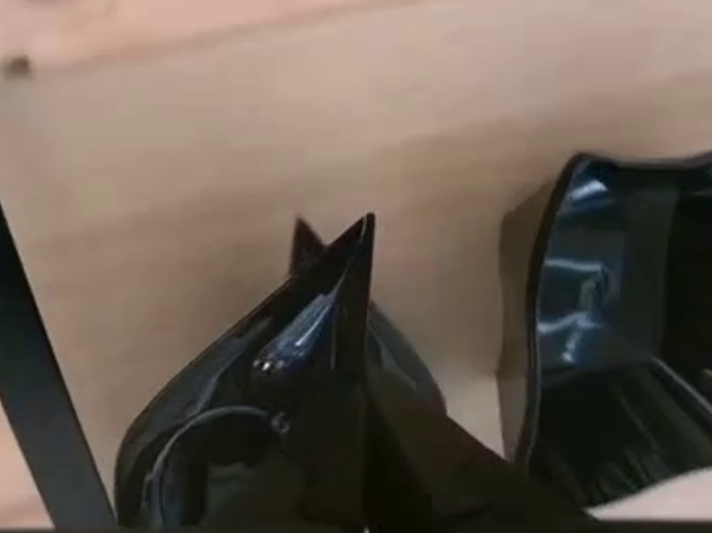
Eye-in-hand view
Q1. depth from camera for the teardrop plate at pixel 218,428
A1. About 11.0 cm

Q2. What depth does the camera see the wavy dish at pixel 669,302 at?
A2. About 18.3 cm

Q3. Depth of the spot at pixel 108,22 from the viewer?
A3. About 25.2 cm

